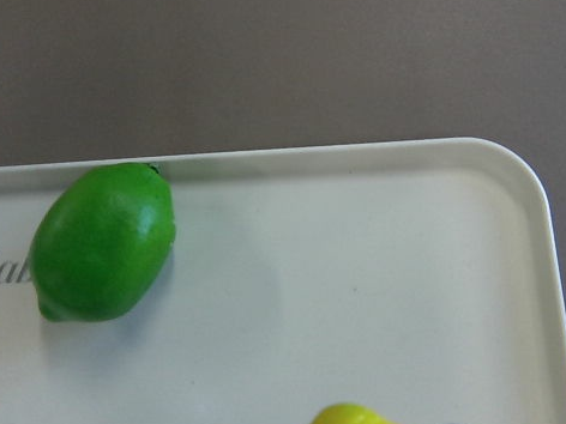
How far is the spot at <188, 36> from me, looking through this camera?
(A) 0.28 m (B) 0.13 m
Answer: A
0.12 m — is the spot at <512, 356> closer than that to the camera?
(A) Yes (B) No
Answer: B
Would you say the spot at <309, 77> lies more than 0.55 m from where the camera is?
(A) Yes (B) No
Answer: B
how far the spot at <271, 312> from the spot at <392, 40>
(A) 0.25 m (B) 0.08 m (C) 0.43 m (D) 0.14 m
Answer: D
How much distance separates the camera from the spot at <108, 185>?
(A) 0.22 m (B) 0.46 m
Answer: A
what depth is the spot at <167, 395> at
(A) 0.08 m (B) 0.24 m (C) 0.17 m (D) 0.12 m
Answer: B
